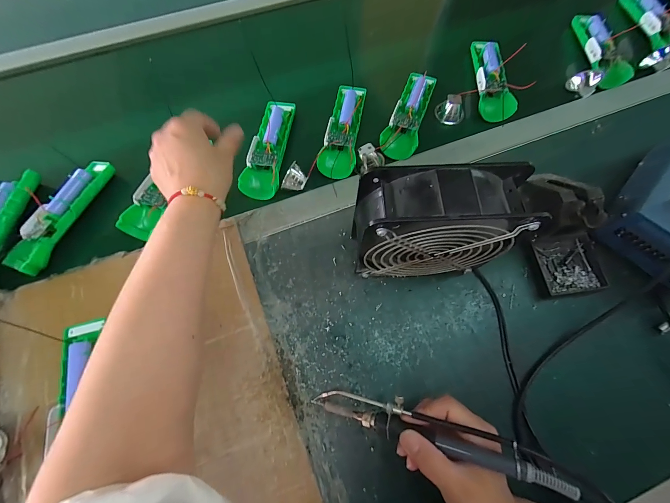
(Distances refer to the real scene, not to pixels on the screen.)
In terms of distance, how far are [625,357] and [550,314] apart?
0.111 m

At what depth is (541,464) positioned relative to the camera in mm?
285

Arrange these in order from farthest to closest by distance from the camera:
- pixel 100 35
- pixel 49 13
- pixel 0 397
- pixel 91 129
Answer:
pixel 91 129, pixel 49 13, pixel 100 35, pixel 0 397

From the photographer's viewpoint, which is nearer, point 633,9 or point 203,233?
point 203,233

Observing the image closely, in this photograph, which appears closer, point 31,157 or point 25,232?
point 25,232

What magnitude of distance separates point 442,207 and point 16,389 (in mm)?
443

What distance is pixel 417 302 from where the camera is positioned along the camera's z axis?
1.150 feet

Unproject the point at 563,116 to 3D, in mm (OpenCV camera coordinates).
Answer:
(342, -203, 446)

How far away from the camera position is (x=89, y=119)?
0.793 metres

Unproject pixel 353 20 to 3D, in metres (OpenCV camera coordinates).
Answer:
(0.045, -0.552, 0.713)

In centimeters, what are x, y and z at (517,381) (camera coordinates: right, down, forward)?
(19.4, 13.8, 31.7)

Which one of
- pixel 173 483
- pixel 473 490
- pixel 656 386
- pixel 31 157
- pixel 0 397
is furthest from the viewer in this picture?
pixel 31 157

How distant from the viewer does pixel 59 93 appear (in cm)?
72.7

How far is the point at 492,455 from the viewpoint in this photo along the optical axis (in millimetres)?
226

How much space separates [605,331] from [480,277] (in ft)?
0.589

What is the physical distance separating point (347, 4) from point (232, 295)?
0.720m

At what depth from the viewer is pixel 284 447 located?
291mm

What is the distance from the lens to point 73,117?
0.766 meters

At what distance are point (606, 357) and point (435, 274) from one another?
0.251 metres

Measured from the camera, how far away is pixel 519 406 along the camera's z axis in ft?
1.012

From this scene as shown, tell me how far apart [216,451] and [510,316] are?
34.1 cm

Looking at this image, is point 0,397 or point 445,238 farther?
point 0,397

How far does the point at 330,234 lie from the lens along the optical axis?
0.376 m
